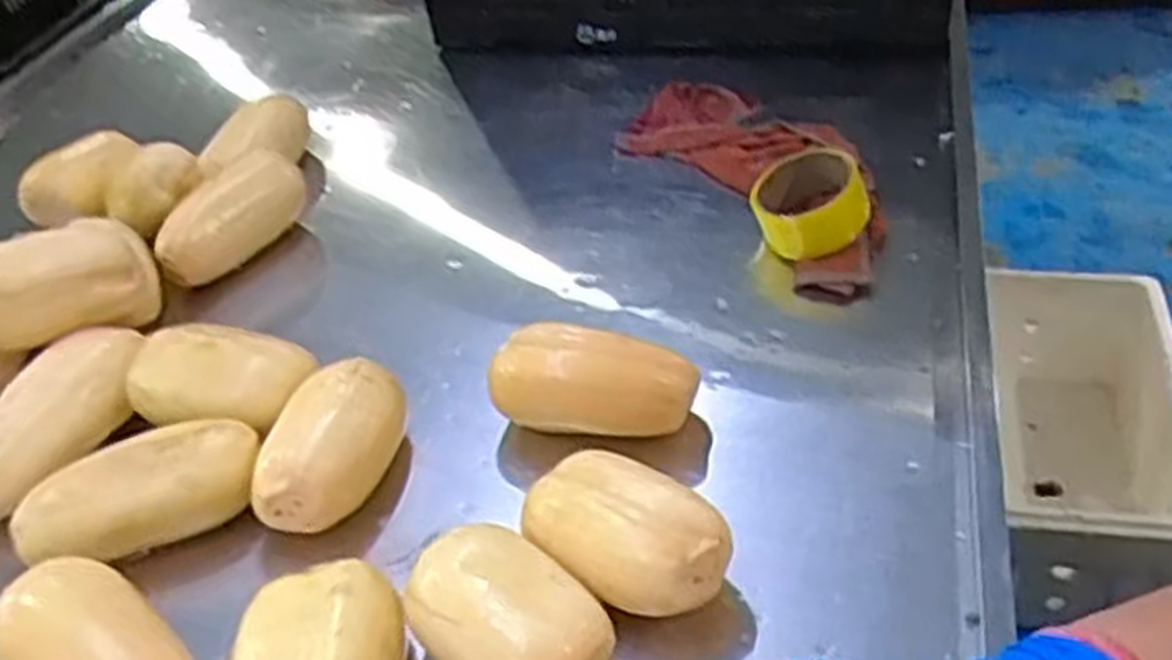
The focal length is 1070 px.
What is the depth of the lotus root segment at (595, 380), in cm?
76.2
